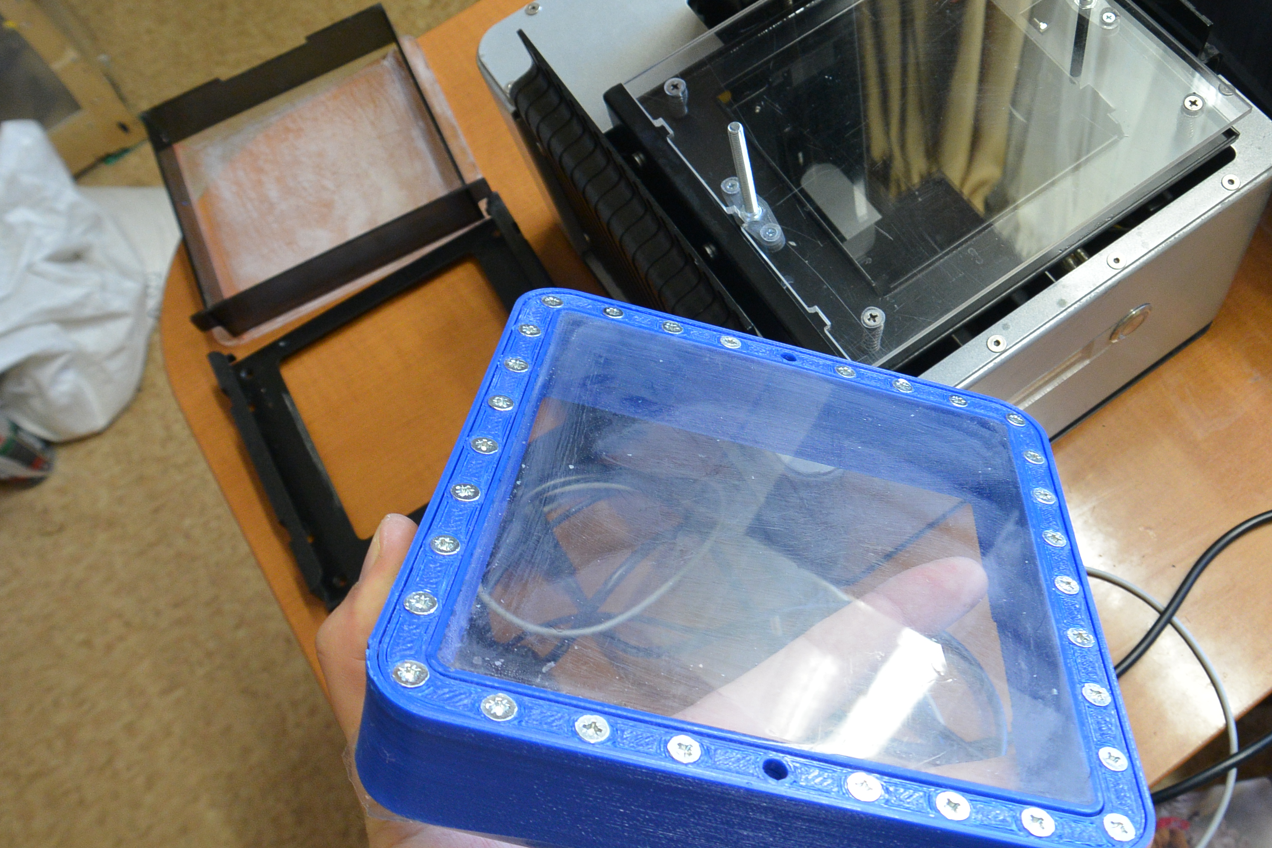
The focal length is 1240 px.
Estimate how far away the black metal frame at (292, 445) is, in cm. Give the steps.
Edge pixels: (249, 453), (550, 281)
Actual size ≈ 19.9 cm
Size in pixels = √((550 − 249)² + (453 − 281)²) = 347 px
Distance from the camera = focal length × actual size / size in pixels = 1240 × 19.9 / 347 = 71.1 cm
